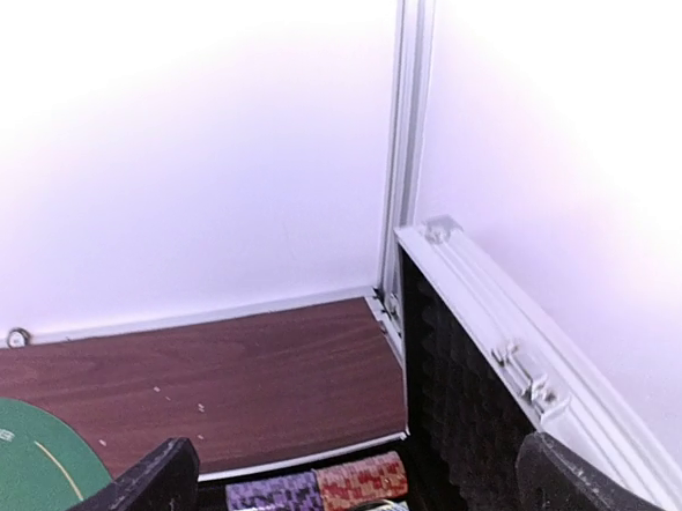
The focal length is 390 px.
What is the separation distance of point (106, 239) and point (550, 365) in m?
0.440

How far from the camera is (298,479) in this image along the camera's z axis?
26.4 centimetres

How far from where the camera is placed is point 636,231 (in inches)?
6.48

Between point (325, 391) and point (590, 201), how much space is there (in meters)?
0.306

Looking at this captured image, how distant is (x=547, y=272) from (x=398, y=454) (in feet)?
0.604

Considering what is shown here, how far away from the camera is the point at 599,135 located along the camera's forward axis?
0.180 metres

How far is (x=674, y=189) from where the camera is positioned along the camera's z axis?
137mm

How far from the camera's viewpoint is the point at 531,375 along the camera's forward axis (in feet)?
0.362

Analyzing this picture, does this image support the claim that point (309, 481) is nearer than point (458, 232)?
No

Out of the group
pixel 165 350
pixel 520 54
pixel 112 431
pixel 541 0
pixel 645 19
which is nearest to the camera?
pixel 645 19

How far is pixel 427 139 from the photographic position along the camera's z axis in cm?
39.0

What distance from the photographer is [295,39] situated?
0.339 metres

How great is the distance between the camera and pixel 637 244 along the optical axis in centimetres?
16.5

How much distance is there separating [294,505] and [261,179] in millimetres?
315

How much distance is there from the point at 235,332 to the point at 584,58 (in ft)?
1.441

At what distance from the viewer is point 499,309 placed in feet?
0.452

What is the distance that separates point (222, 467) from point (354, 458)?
0.122m

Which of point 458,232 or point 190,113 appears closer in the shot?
point 458,232

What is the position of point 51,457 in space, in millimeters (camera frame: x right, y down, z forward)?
(-291, 200, 282)

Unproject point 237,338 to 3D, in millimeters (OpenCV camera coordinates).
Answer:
(-123, 98, 450)

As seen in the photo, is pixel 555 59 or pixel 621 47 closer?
pixel 621 47

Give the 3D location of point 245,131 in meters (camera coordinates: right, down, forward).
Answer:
(-0.097, -0.126, 0.377)

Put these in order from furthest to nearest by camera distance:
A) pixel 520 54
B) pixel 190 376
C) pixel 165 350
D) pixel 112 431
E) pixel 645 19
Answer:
pixel 165 350
pixel 190 376
pixel 112 431
pixel 520 54
pixel 645 19
